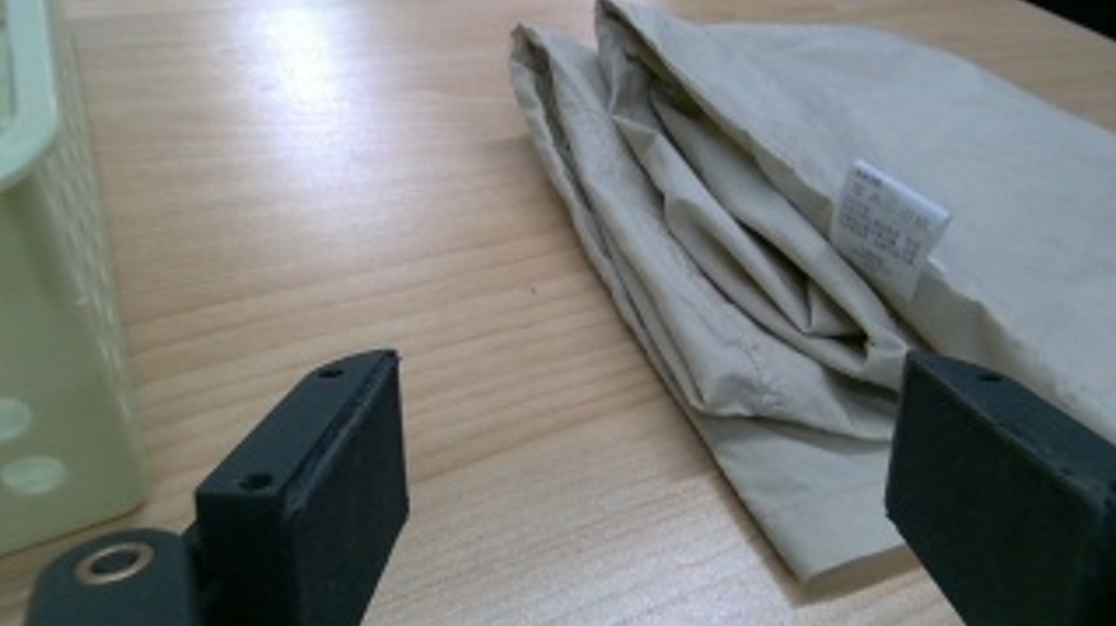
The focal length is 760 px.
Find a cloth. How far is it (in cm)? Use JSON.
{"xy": [1110, 285], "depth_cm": 22.1}
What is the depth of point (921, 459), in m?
0.079
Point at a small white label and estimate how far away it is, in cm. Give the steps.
Location: (890, 222)
Endpoints: (836, 207), (927, 252)
Size in the image = √((927 - 836)² + (252 - 207)²) = 102 px
Physical size ≈ 2.3 cm
Distance from the camera = focal length × physical size / size in the image = 760 × 2.3 / 102 = 17.1 cm
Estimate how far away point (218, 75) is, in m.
0.292
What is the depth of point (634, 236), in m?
0.205
